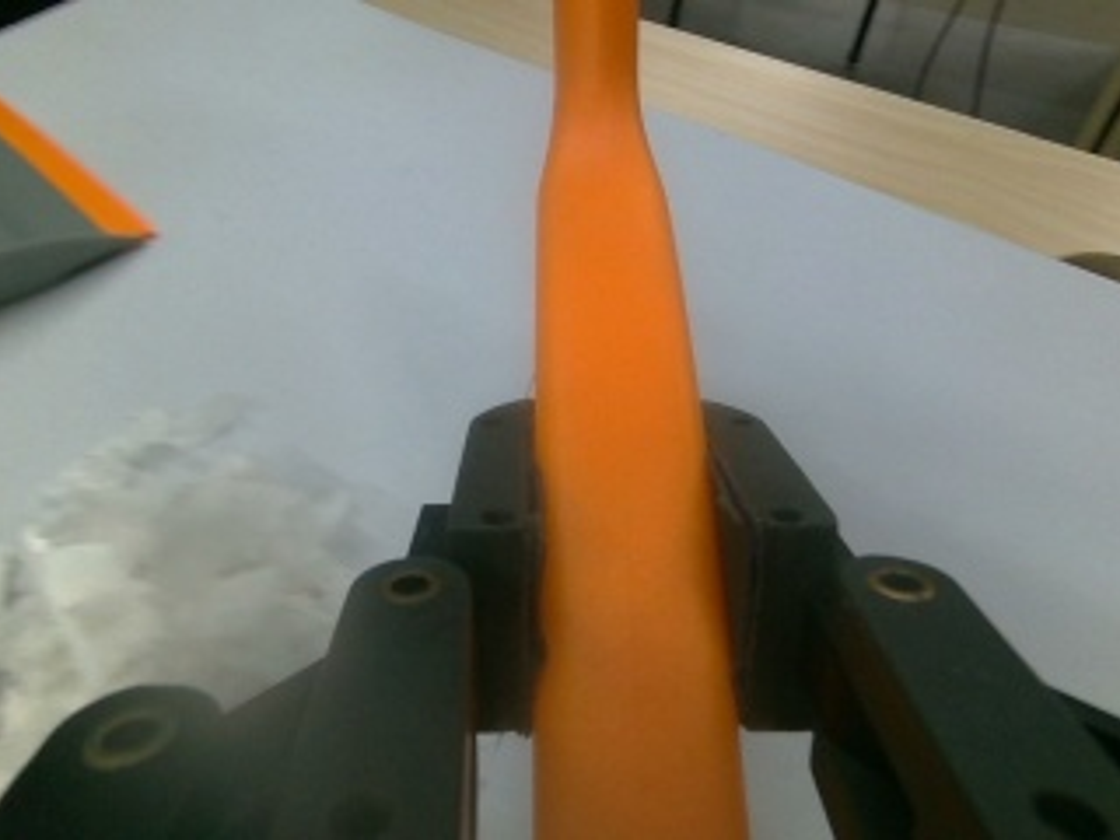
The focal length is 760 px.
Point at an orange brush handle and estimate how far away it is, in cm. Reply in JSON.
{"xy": [635, 708], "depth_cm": 7.5}
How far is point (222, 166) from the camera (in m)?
0.326
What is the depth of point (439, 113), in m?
0.338
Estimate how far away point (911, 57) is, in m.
1.543
